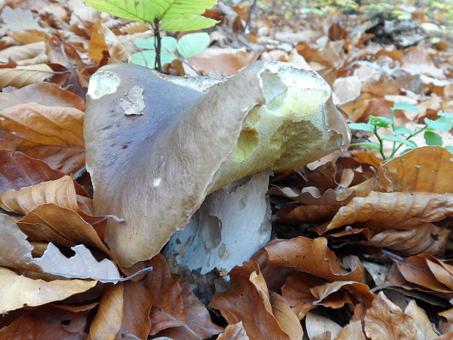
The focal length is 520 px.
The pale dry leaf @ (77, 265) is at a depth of 0.257 m.
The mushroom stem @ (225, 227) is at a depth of 0.326 m.
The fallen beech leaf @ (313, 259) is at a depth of 0.295 m.
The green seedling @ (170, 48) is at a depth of 0.440 m.
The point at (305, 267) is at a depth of 0.300 m.
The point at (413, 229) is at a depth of 0.317 m.
